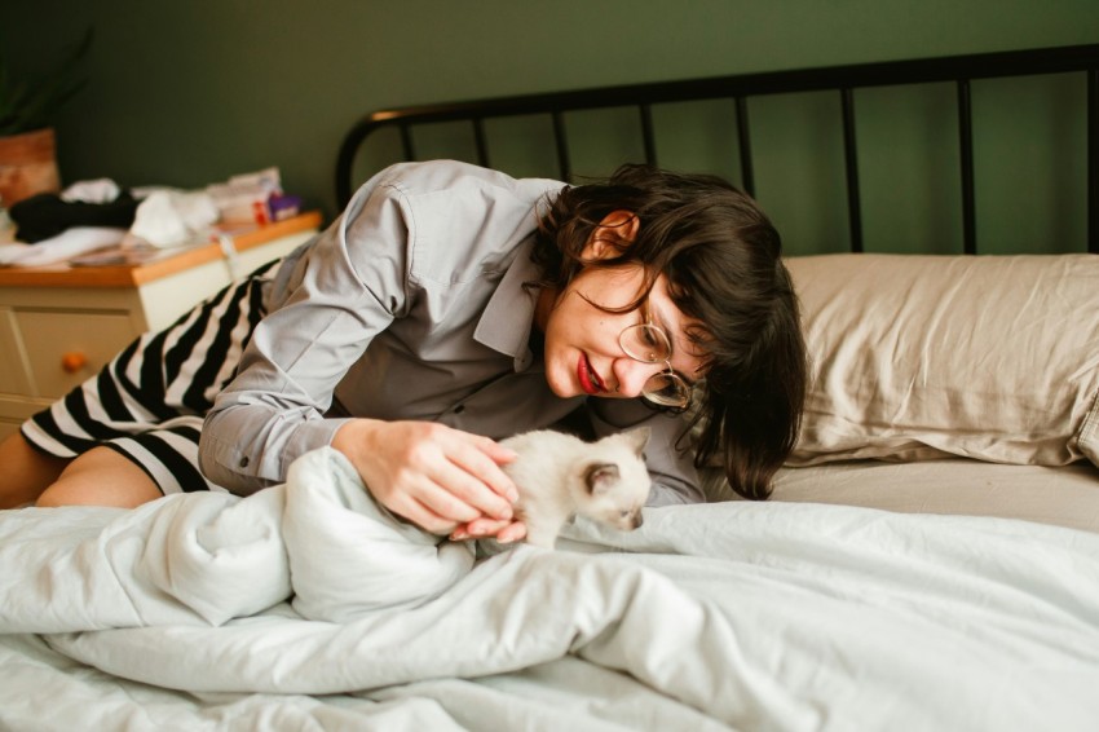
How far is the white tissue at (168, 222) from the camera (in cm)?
221.9
